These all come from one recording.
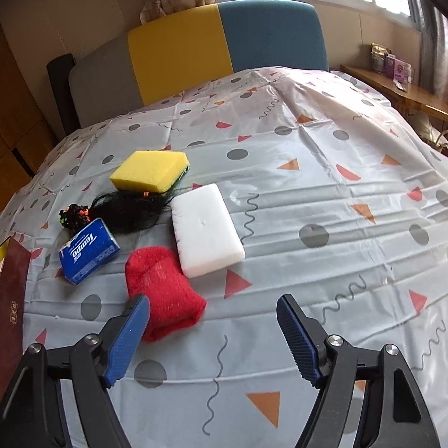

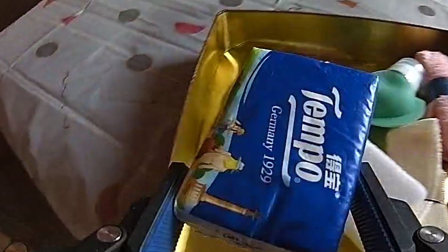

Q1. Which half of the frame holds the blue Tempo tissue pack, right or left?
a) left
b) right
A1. b

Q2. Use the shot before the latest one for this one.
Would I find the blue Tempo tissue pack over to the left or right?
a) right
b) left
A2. b

